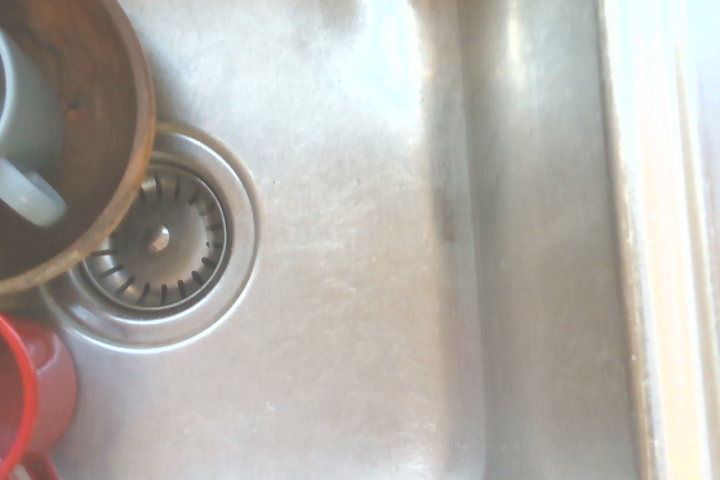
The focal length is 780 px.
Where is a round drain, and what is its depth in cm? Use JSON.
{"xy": [160, 261], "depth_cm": 39.1}
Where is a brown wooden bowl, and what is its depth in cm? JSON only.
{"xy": [47, 0], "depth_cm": 37.9}
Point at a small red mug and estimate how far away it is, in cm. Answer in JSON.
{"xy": [3, 377], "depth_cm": 35.1}
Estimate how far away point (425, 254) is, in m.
0.388
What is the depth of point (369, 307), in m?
0.385
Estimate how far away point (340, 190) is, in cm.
39.0
